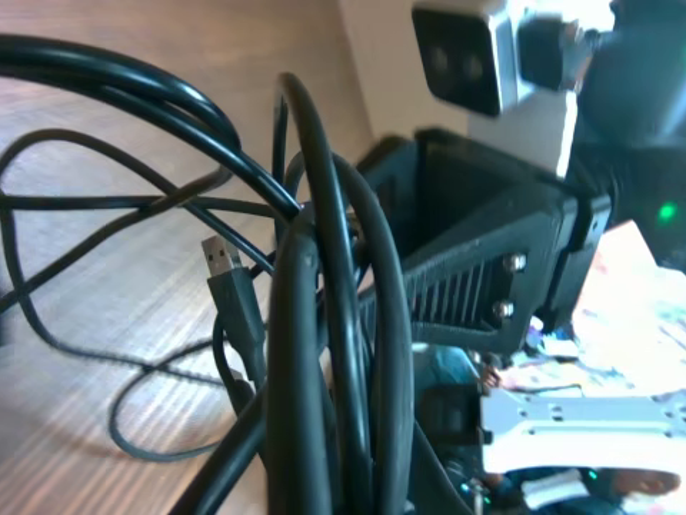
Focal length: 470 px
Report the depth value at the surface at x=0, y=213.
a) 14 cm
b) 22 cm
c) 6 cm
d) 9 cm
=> b
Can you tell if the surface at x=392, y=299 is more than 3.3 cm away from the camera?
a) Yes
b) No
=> a
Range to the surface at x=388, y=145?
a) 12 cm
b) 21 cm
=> b
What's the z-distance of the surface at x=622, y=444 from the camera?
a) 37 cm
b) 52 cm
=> a
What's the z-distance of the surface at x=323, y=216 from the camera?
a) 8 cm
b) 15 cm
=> a
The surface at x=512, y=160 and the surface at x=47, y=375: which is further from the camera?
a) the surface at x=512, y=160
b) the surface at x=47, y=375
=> b
